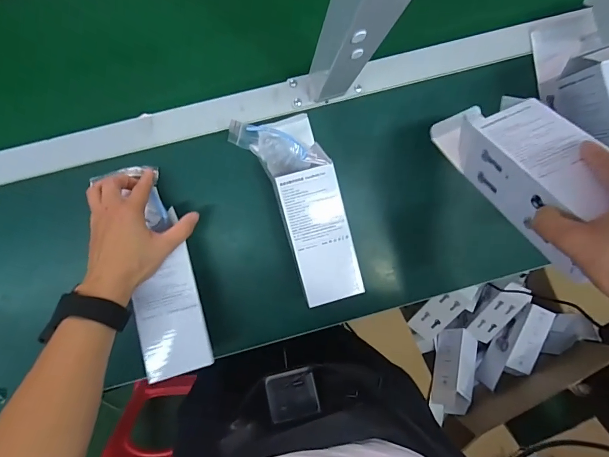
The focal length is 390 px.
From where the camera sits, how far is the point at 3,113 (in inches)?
24.65

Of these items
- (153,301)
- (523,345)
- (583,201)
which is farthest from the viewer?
(523,345)

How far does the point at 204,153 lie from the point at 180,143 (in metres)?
0.033

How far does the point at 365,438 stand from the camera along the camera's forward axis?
34.4 centimetres

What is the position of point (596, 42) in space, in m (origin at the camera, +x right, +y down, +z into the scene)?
(0.384, -0.244, 0.507)

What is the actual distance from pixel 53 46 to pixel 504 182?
0.585 m

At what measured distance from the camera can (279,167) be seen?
0.493 meters

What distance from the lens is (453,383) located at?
0.908 meters

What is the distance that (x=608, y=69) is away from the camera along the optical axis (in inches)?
15.33

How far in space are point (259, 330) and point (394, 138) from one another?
1.051ft

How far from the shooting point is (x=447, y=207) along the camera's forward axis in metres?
0.544

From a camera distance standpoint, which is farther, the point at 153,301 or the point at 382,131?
the point at 382,131

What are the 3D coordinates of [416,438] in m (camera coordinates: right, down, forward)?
(0.103, 0.193, 0.354)

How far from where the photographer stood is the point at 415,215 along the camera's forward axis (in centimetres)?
54.4

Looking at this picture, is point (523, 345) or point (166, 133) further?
point (523, 345)

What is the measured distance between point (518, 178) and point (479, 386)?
80.8 cm

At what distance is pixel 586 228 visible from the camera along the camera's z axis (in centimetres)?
27.6

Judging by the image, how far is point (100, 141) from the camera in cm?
49.0

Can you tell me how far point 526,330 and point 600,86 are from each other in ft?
2.250

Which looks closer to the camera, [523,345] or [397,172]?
[397,172]

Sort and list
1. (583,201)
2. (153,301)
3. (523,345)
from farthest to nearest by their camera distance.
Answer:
(523,345) → (153,301) → (583,201)

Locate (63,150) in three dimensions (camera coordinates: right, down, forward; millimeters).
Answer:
(-304, -99, 485)

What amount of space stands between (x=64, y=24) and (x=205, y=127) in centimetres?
22.0
